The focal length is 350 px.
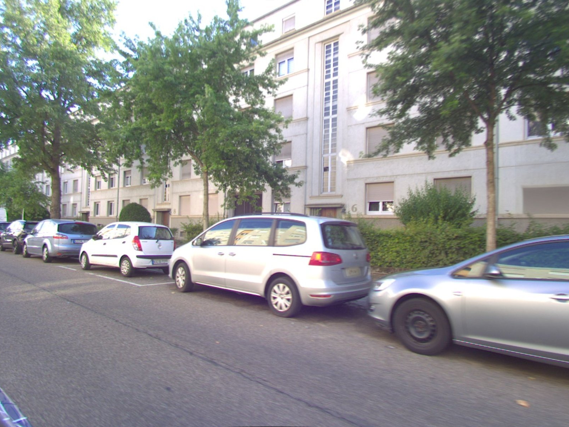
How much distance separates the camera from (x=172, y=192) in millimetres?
31118

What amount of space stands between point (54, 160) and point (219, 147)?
69.2ft

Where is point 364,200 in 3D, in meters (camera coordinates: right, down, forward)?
(4.36, -0.69, 19.43)

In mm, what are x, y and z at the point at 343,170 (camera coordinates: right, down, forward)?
(3375, -2358, 20448)

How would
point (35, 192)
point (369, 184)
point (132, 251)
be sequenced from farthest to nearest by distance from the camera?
point (35, 192) → point (369, 184) → point (132, 251)

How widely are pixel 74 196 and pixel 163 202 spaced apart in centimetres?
2027

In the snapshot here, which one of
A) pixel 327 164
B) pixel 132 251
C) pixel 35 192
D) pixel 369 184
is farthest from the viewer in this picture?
pixel 35 192

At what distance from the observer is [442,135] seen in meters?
9.49

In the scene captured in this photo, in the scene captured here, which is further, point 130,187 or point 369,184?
point 130,187

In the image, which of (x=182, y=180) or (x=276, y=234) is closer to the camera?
(x=276, y=234)

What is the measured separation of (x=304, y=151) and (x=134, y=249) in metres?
14.5

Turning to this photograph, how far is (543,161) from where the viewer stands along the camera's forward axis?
14567 millimetres

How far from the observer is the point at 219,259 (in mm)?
6771

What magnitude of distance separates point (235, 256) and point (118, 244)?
16.5 feet

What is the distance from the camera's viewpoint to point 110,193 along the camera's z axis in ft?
127

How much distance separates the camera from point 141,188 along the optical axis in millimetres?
34560

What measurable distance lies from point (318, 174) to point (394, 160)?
15.9ft

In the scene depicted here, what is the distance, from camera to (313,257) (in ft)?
18.0

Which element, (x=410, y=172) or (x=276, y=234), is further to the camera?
(x=410, y=172)

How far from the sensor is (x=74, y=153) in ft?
85.9

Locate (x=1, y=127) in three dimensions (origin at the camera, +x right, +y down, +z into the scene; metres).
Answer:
(-18.39, -5.42, 22.43)

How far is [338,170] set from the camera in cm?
2370

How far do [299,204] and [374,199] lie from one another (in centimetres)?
483
